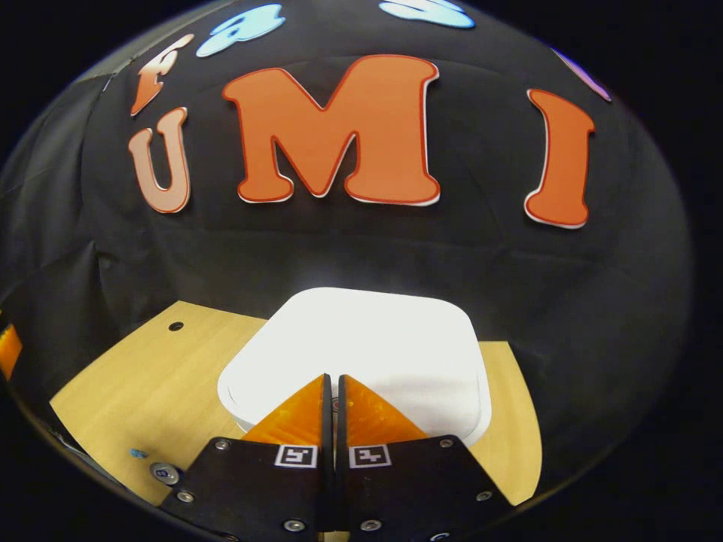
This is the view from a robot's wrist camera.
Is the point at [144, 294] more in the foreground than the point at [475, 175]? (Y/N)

N

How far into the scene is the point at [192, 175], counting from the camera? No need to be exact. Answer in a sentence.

From the viewpoint of this photo, the point at [192, 175] is 364 mm away.

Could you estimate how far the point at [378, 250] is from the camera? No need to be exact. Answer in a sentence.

The point at [378, 250] has a depth from the camera of 415 mm.

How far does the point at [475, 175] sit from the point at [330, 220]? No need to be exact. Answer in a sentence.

The Euclidean distance from the point at [330, 220] to the point at [475, 175] measures 248 mm.

